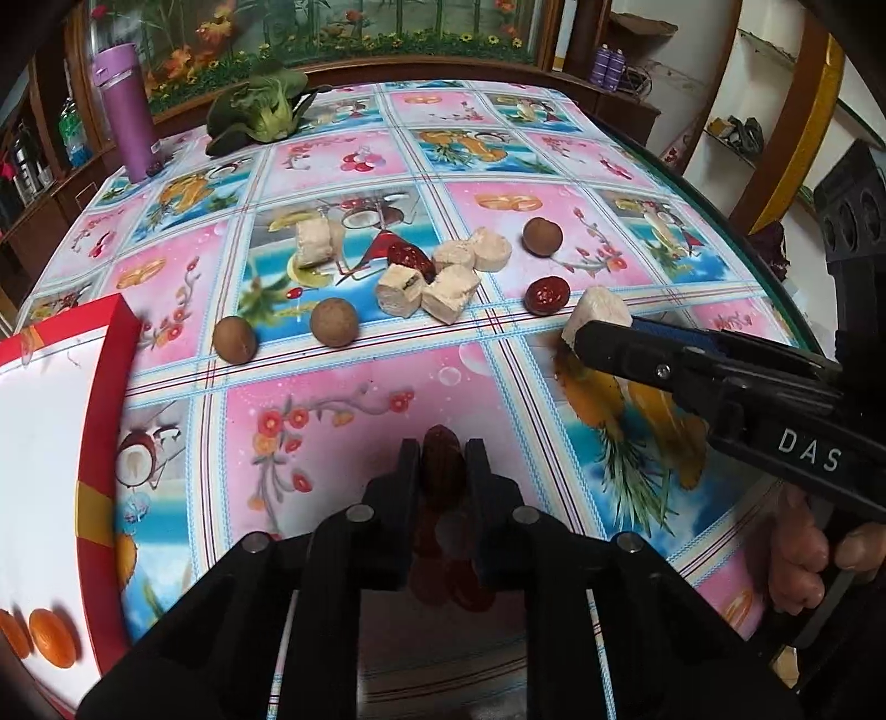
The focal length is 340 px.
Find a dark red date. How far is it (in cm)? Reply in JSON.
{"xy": [442, 479], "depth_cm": 11.3}
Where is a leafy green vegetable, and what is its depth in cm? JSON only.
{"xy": [261, 111], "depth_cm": 24.7}
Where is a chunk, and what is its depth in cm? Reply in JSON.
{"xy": [598, 308], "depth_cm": 12.3}
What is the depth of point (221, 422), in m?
0.126
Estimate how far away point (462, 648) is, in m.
0.087
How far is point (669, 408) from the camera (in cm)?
14.6
